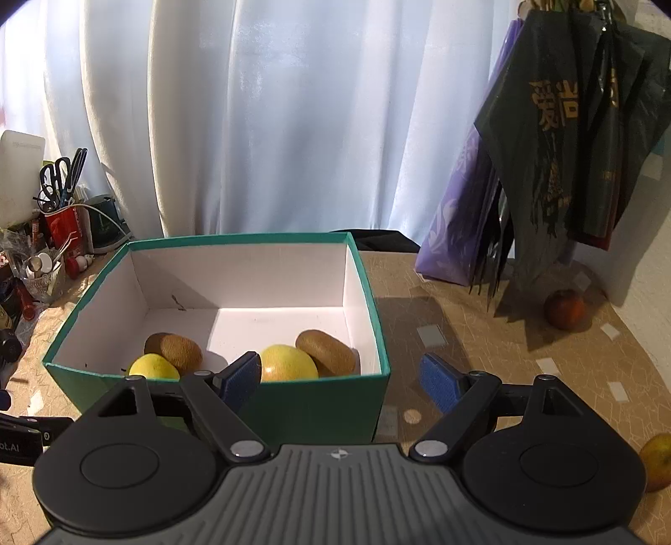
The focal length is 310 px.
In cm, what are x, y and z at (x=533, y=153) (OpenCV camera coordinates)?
(19.6, -13.1, 25.3)

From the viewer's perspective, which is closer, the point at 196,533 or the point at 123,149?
the point at 196,533

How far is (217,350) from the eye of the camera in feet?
1.12

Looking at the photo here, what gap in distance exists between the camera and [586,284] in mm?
475

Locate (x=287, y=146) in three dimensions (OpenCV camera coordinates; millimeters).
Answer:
(-94, -251, 533)

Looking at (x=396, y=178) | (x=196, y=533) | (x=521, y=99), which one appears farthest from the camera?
(x=396, y=178)

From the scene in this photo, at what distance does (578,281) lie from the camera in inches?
19.15

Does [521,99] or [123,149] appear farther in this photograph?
[123,149]

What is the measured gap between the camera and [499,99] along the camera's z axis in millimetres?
240

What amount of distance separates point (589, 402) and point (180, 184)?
29.43 inches

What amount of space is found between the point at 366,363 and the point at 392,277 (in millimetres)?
227

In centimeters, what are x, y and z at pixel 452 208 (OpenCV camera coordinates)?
(15.2, -9.9, 39.2)

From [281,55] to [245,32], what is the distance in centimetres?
7.7

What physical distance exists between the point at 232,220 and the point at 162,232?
6.18 inches

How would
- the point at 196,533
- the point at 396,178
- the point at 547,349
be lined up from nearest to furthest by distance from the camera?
the point at 196,533, the point at 547,349, the point at 396,178

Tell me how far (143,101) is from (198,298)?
1.323 feet

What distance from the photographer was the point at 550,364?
1.099 ft

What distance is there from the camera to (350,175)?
0.58 metres

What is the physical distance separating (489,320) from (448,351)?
0.323 feet

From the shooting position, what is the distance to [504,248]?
0.878 ft

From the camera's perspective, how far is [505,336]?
379 millimetres

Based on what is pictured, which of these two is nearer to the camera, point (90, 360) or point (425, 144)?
point (90, 360)

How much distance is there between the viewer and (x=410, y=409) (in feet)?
0.96
